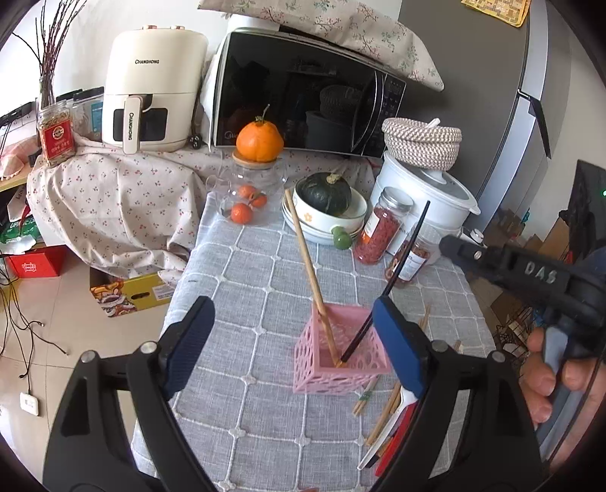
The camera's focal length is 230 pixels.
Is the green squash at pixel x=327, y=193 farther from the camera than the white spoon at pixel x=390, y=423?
yes
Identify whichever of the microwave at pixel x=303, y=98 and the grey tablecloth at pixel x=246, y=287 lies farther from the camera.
the microwave
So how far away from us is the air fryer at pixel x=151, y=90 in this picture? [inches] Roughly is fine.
~13 inches
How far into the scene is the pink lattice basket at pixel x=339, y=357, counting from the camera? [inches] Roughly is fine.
~9 inches
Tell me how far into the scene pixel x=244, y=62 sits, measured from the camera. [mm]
~329 millimeters
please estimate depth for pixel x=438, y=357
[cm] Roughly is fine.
~6 centimeters
